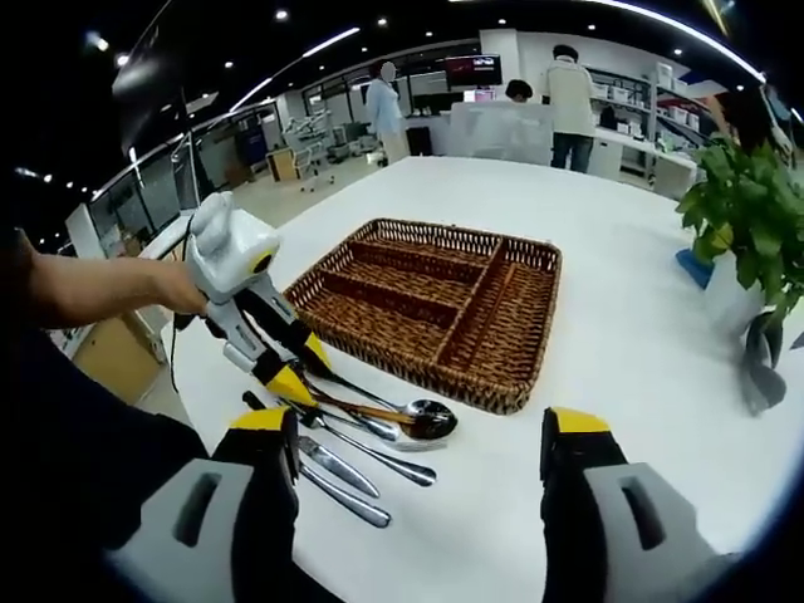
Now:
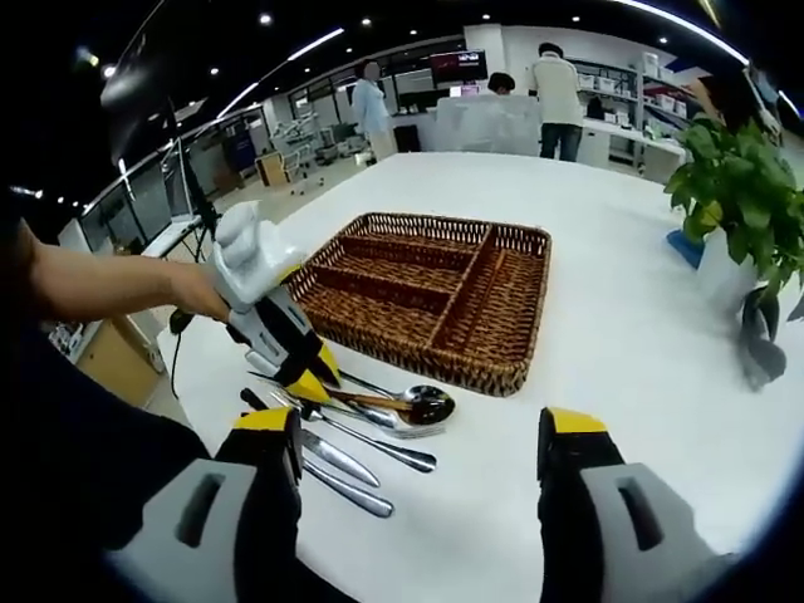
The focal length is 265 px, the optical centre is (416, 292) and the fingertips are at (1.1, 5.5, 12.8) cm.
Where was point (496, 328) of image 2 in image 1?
[503, 345]
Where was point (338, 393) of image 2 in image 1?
[341, 403]
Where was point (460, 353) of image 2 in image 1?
[465, 370]
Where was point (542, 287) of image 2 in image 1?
[550, 305]
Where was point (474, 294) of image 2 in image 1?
[482, 308]
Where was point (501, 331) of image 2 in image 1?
[507, 347]
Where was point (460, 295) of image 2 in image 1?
[468, 310]
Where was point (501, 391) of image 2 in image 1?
[504, 409]
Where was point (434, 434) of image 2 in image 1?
[435, 449]
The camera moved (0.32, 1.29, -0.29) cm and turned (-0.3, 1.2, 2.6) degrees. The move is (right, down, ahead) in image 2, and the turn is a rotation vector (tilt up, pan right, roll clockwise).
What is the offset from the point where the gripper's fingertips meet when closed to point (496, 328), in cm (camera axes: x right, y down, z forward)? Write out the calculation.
Match in image 1: (503, 345)
Lens distortion: too large to triangulate
Estimated depth ≈ 30.4 cm
Right of the camera ≈ 9.6 cm
Down from the camera ≈ 4.2 cm
From the fingertips = (right, down, depth) − fingertips = (9.6, 4.2, 30.4) − (1.1, 5.5, 12.8) = (8.5, -1.3, 17.6) cm
Would closing now pinch that exact spot? no
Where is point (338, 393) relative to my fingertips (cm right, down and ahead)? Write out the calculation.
Match in image 1: (341, 403)
Lens distortion: too large to triangulate
Estimated depth ≈ 27.1 cm
Right of the camera ≈ -8.7 cm
Down from the camera ≈ 11.3 cm
From the fingertips = (right, down, depth) − fingertips = (-8.7, 11.3, 27.1) − (1.1, 5.5, 12.8) = (-9.8, 5.8, 14.3) cm
Would closing now pinch that exact spot? no
